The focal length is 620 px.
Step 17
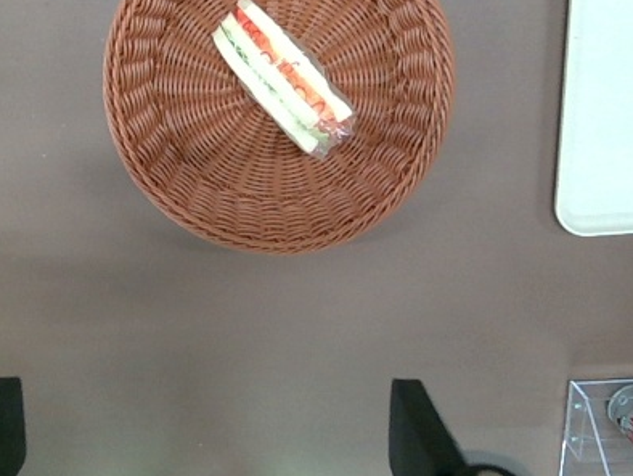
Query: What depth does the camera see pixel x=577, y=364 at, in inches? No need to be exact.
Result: approx. 27 inches
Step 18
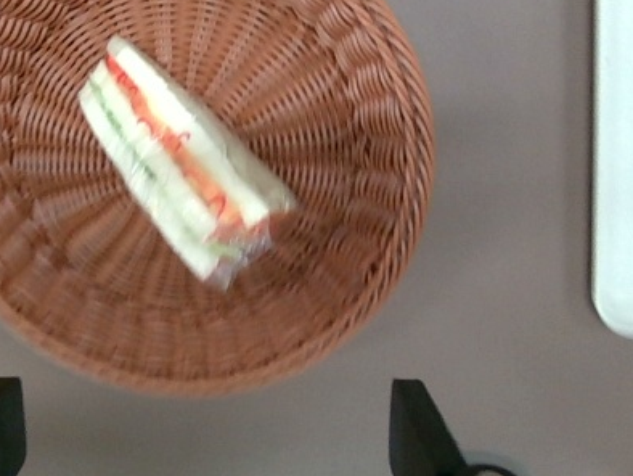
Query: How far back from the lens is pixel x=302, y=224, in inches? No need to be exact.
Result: approx. 16 inches
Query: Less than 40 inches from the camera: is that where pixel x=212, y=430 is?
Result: yes
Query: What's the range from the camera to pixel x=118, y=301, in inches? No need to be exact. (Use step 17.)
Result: approx. 25 inches
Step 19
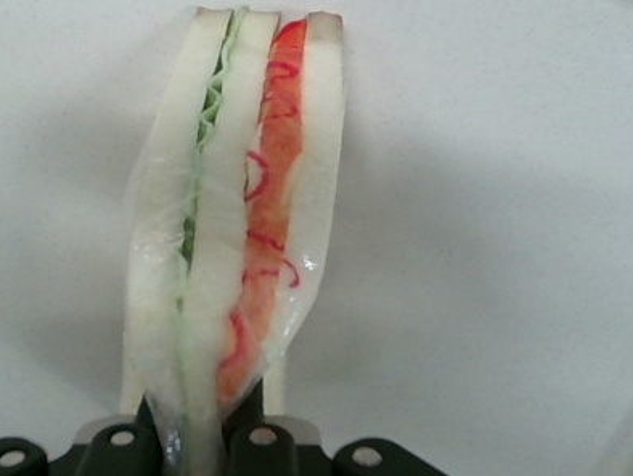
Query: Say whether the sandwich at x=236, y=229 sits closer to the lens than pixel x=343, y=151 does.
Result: yes
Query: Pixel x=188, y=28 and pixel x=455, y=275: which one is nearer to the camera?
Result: pixel x=188, y=28
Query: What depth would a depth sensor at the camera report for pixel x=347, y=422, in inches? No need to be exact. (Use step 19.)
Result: approx. 10 inches
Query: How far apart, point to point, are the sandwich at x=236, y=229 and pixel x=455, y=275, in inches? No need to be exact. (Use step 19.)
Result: approx. 5 inches
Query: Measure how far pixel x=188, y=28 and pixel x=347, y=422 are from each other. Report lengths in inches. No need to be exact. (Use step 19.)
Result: approx. 6 inches
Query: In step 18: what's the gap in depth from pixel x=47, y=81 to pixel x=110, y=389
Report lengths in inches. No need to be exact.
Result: approx. 4 inches
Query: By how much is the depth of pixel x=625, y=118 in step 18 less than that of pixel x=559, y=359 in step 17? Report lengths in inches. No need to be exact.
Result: 11 inches
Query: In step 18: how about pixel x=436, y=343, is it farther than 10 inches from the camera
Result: yes
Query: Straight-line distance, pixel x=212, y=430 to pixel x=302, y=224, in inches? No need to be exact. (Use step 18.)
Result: approx. 7 inches
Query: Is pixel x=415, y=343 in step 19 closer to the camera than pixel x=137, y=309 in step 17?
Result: yes
